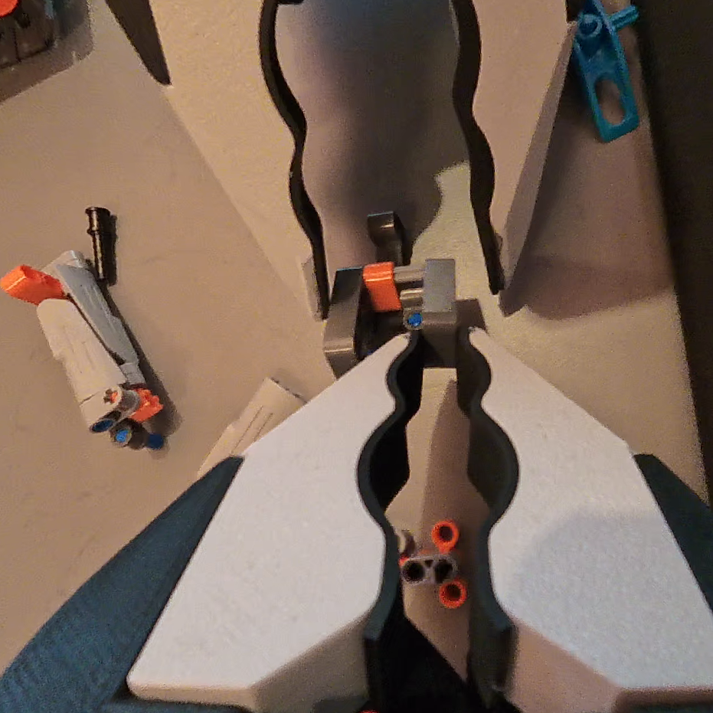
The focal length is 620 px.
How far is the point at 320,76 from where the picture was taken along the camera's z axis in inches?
8.27

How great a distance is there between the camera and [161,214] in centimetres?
22.1

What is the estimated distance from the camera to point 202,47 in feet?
0.419

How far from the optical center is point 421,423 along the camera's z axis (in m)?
0.181

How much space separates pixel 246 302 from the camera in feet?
0.675

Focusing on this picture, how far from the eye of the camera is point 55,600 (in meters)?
0.210

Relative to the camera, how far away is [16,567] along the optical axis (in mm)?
217
